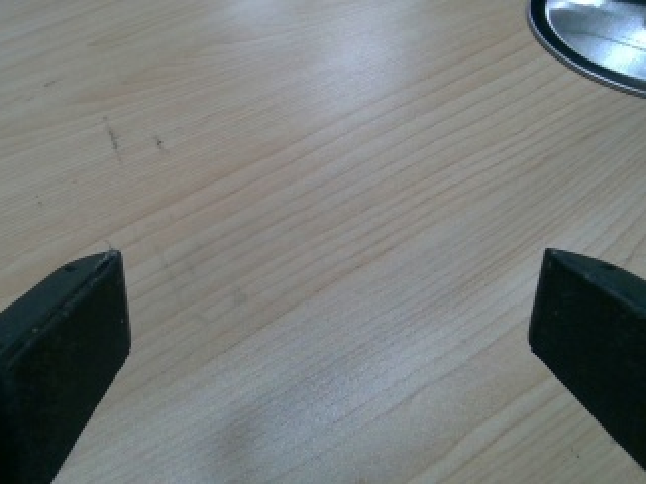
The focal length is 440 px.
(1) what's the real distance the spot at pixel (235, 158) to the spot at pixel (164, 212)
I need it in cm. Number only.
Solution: 4.3
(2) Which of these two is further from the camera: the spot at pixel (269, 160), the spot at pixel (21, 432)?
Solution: spot at pixel (269, 160)
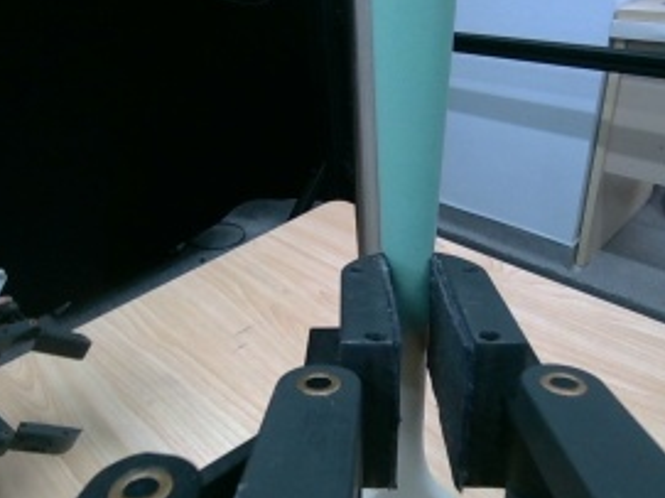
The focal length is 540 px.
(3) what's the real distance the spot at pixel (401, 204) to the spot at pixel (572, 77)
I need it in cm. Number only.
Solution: 153.9
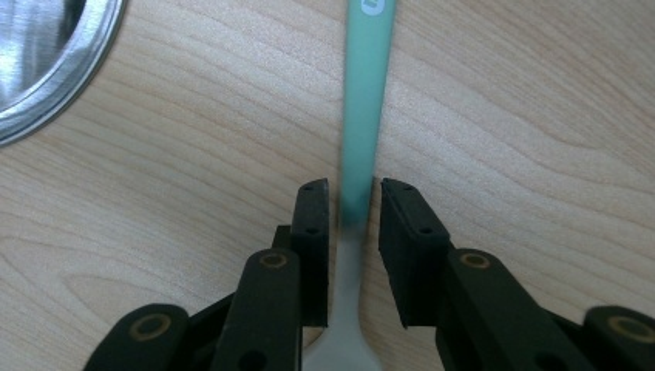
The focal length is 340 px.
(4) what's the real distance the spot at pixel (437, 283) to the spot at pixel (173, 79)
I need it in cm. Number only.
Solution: 10.1
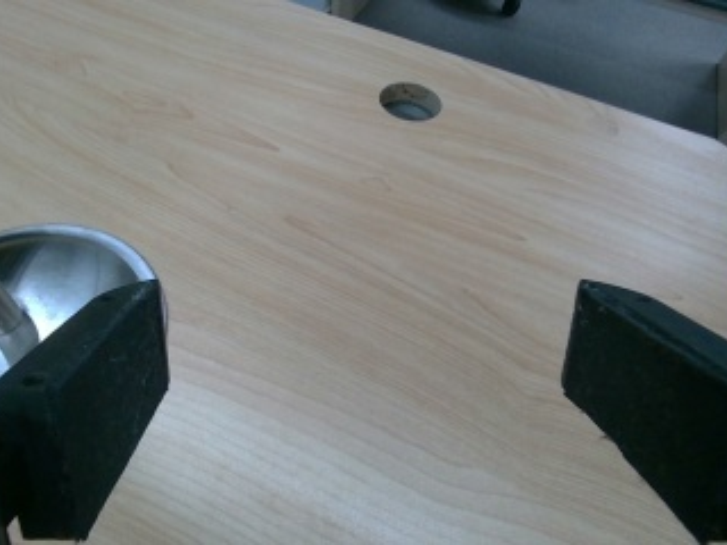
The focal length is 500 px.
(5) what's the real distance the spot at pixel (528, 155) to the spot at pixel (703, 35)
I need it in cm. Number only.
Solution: 199.8
